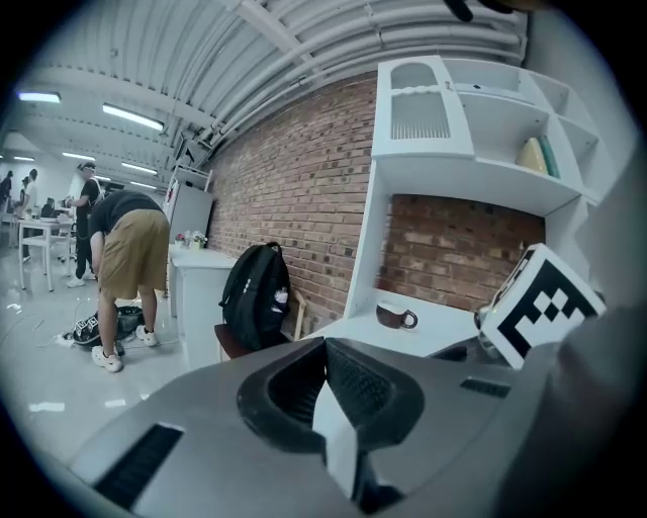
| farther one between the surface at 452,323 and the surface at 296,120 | the surface at 296,120 |
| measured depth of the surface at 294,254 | 39.7 in |
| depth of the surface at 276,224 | 44.8 in |
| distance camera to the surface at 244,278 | 31.3 in |
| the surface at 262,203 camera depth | 49.9 in |
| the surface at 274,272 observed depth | 28.8 in |
